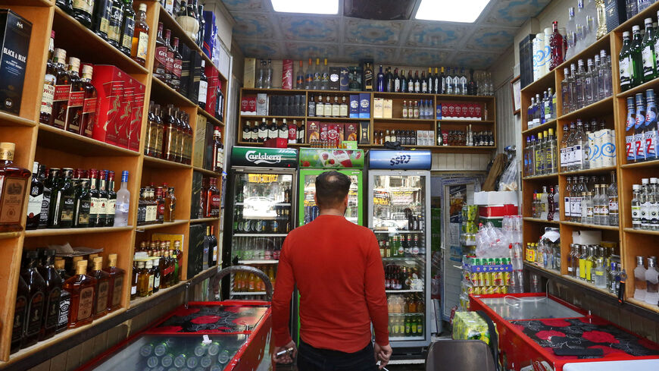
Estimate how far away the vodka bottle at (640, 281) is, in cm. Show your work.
Edges: (640, 256), (640, 301)
Physical size ≈ 27.7 cm
Apparent size = 301 - 256 = 45 px
Focal length ≈ 310 px
Distance = focal length * physical size / apparent size = 310 * 27.7 / 45 = 190.8 cm
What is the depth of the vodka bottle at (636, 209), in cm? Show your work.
Edges: (636, 184), (635, 229)
Physical size ≈ 27.3 cm
Apparent size = sqrt((636 - 635)^2 + (229 - 184)^2) = 45 px
Distance = focal length * physical size / apparent size = 310 * 27.3 / 45 = 188.1 cm
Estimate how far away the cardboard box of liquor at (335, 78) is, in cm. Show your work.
Edges: (334, 66), (334, 90)
Physical size ≈ 37.0 cm
Apparent size = 90 - 66 = 24 px
Distance = focal length * physical size / apparent size = 310 * 37.0 / 24 = 477.9 cm
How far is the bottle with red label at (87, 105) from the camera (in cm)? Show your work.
Edges: (89, 63), (88, 137)
Physical size ≈ 34.7 cm
Apparent size = sqrt((89 - 88)^2 + (137 - 63)^2) = 74 px
Distance = focal length * physical size / apparent size = 310 * 34.7 / 74 = 145.4 cm
